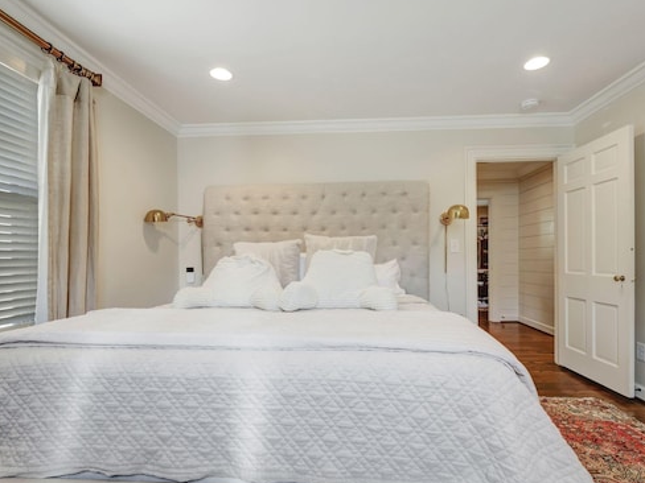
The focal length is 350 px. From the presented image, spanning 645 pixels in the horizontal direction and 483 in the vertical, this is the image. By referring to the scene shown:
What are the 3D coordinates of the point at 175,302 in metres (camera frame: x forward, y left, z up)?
(2.18, 0.90, -0.38)

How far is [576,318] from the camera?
2.87m

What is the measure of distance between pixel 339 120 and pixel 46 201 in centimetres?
228

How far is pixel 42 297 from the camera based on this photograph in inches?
77.2

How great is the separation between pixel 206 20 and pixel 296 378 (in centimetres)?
190

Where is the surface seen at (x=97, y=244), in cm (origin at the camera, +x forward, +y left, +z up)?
(226, 140, -3)

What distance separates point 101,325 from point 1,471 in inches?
20.7

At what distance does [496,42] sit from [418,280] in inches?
72.3

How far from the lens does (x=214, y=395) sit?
1140 millimetres

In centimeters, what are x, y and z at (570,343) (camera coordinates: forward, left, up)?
(293, -215, -89)

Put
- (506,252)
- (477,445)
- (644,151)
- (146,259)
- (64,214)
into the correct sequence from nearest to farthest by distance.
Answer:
1. (477,445)
2. (64,214)
3. (644,151)
4. (146,259)
5. (506,252)

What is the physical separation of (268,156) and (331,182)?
0.66 m

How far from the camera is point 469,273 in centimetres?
317

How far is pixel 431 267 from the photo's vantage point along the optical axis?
3.21m

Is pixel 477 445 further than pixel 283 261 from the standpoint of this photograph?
No

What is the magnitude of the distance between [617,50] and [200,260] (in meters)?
3.61

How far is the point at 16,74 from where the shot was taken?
6.44 ft

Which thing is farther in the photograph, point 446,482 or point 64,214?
point 64,214

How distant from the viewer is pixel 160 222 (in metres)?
3.10

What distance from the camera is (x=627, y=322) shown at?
7.78 feet

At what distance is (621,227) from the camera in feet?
7.96

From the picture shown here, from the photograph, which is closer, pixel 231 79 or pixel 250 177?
pixel 231 79

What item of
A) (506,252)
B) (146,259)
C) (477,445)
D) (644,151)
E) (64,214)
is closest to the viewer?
(477,445)
